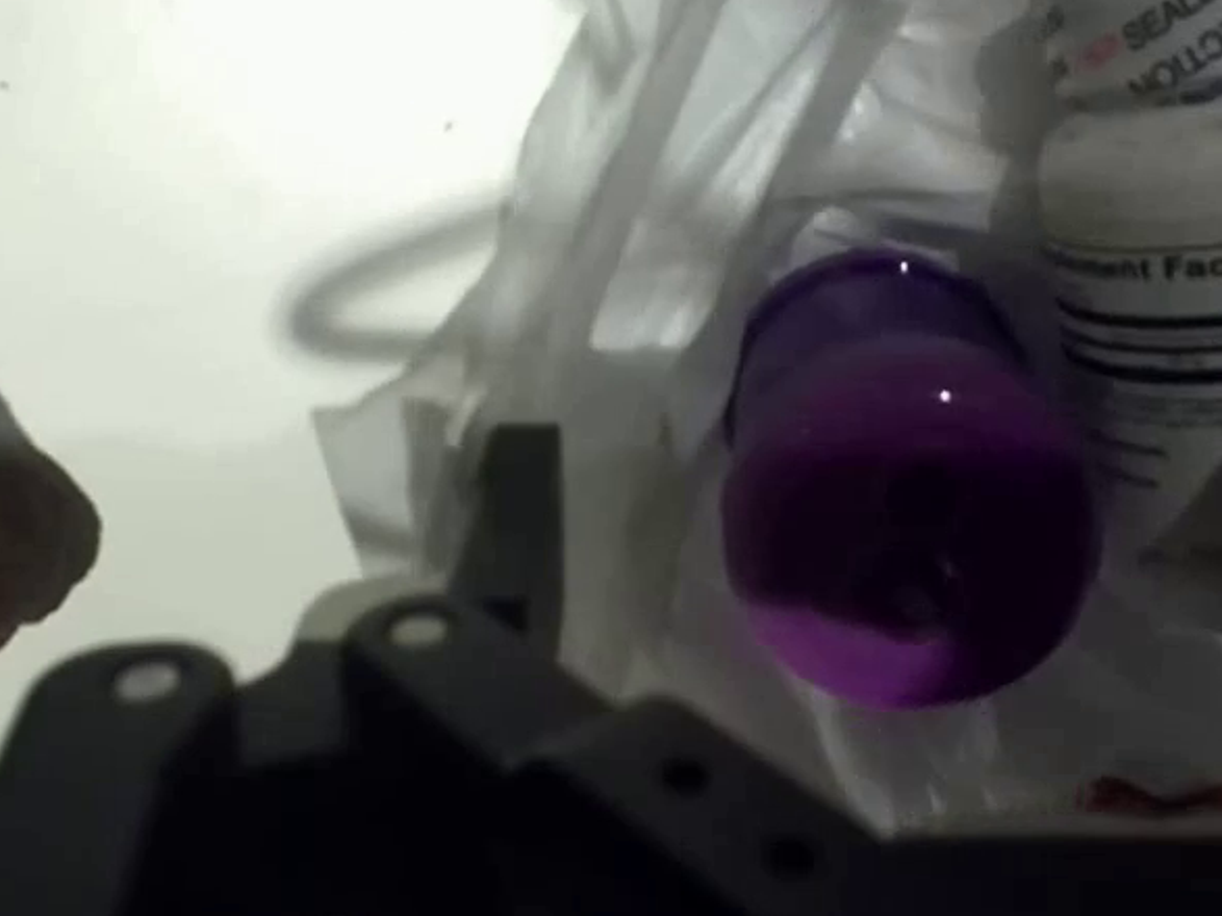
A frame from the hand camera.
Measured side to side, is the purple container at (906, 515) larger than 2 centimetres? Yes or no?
Yes.
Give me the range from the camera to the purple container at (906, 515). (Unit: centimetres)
About 17.5 centimetres.
